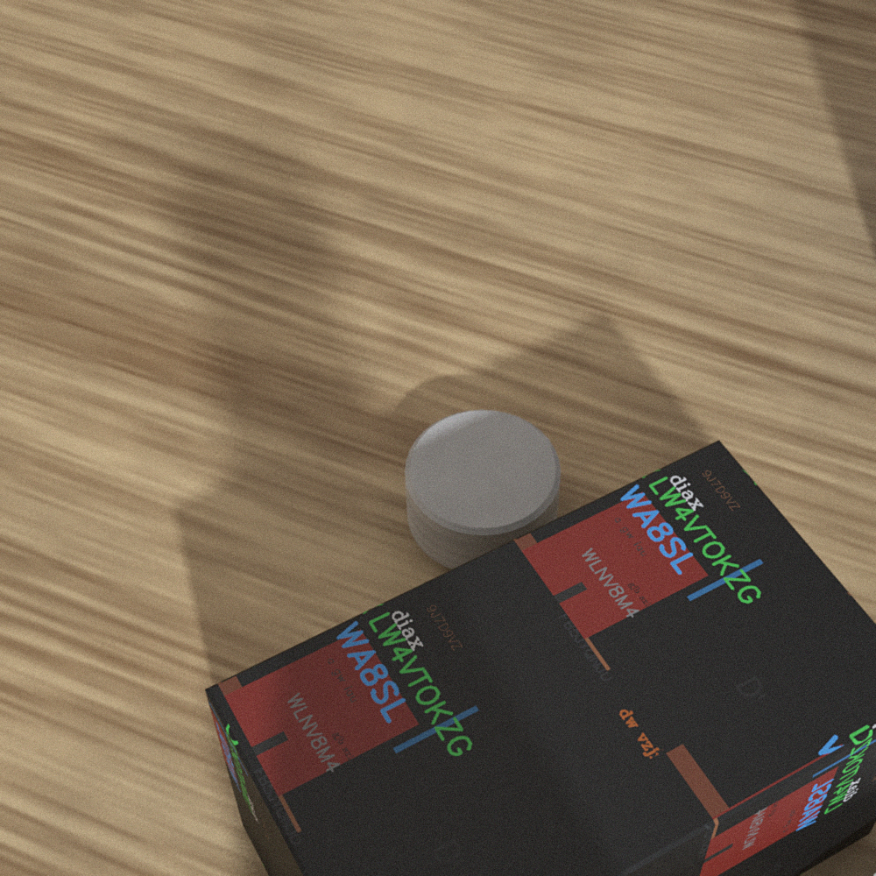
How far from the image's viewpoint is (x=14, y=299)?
1.514 ft

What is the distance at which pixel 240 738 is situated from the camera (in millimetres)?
299

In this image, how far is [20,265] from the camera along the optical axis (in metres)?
0.47

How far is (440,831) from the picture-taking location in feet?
0.94

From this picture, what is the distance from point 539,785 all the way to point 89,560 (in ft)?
0.53

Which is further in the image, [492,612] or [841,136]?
[841,136]

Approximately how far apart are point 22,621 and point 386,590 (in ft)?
0.30

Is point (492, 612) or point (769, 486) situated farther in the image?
point (769, 486)

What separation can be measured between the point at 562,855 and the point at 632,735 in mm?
28

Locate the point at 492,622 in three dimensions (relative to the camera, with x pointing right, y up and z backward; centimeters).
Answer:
(1.1, -3.7, -31.4)

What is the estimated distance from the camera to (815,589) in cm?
31.8

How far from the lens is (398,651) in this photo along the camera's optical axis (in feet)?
1.02

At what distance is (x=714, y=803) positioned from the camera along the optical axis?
290mm

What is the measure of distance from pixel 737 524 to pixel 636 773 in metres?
0.06

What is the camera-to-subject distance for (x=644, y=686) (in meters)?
0.30

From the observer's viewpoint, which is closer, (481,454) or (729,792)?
(729,792)

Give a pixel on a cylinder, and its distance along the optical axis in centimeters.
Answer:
[479,484], 39.2 centimeters

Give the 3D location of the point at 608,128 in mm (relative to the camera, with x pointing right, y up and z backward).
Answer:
(55, 100, -503)
